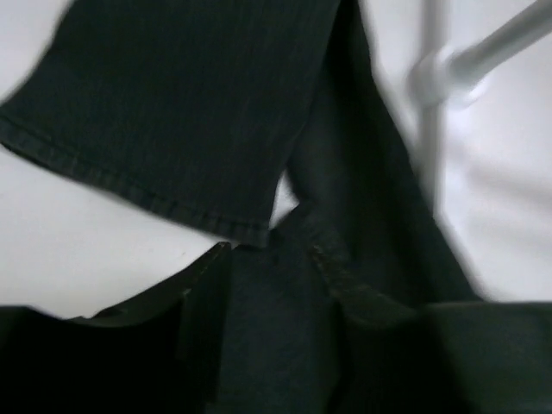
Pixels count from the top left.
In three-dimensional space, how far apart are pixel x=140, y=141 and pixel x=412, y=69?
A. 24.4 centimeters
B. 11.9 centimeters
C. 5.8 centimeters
A. 24.4 centimeters
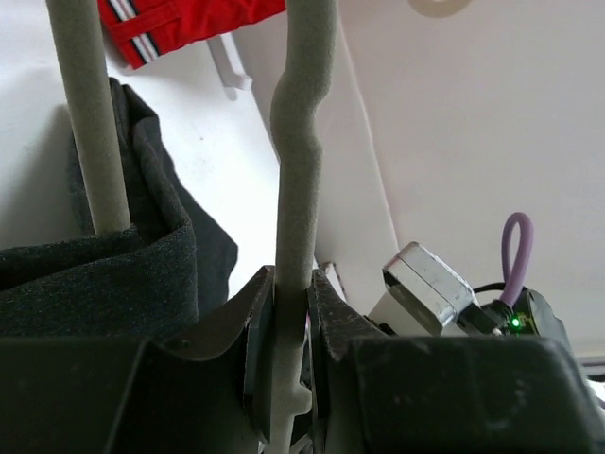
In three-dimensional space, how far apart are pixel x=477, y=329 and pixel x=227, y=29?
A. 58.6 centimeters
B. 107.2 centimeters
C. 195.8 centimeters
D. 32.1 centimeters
D. 32.1 centimeters
